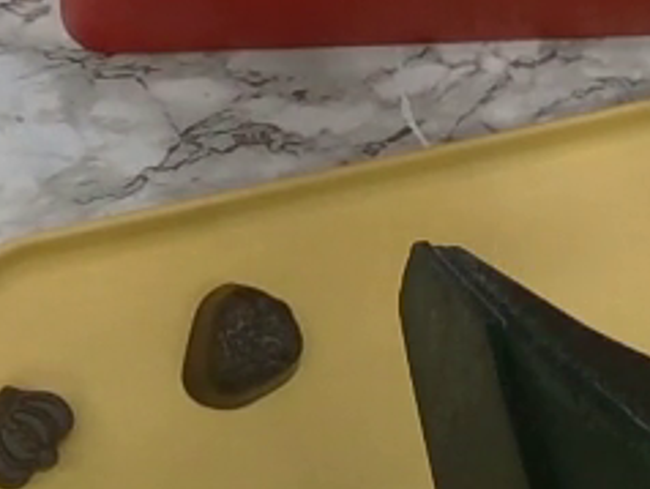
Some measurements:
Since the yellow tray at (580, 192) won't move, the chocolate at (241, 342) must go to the right in the image to meet it.
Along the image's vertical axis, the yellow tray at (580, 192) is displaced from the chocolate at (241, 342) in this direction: up.
